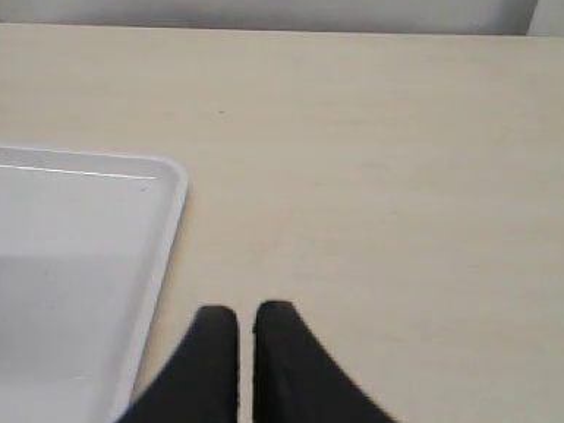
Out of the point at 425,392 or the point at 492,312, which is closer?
the point at 425,392

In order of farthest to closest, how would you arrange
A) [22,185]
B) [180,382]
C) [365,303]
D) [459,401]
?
1. [22,185]
2. [365,303]
3. [459,401]
4. [180,382]

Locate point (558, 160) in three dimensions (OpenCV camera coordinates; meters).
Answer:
(0.197, -0.037, 0.540)

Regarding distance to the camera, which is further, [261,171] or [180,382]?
[261,171]

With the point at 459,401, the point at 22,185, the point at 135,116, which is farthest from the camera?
the point at 135,116

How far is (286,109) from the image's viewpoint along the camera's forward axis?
57.1cm

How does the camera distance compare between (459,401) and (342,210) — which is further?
(342,210)

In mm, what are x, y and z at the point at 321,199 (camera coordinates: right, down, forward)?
(26, -8, 474)

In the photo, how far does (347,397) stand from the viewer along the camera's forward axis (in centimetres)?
8.6

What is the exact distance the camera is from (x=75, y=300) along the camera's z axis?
1.251 ft

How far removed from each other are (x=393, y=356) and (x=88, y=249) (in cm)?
18.1

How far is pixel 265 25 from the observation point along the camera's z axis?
0.713 metres

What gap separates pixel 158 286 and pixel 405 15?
17.45 inches

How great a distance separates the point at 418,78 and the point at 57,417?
432 millimetres

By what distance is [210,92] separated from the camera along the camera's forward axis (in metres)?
0.583

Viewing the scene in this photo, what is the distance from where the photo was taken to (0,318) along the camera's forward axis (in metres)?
0.366

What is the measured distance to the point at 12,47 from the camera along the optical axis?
0.622m

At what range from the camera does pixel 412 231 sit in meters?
0.455

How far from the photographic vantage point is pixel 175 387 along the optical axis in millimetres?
86

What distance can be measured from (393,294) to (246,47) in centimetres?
33.3

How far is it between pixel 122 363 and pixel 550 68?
0.493 meters

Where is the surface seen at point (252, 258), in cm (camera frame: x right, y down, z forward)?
(-1.7, 2.7, 42.1)

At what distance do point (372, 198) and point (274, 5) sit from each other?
0.987ft
